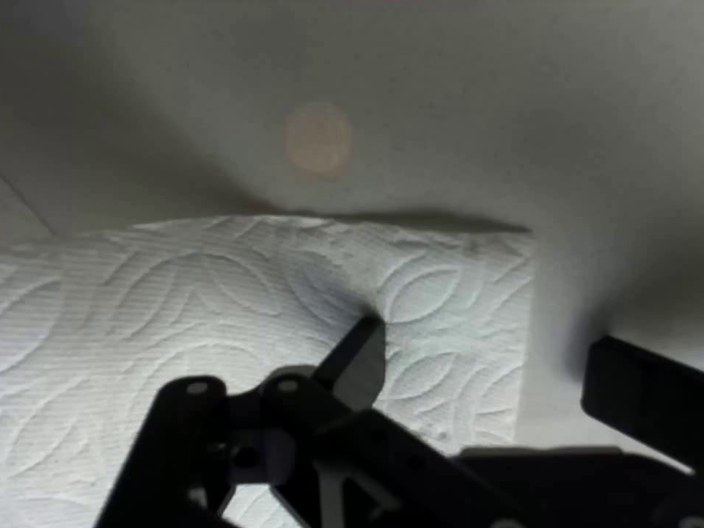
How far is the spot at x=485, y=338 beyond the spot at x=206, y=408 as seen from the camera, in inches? 1.5 in
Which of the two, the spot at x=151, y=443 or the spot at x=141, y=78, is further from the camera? the spot at x=141, y=78
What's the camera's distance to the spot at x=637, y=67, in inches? 4.4 in
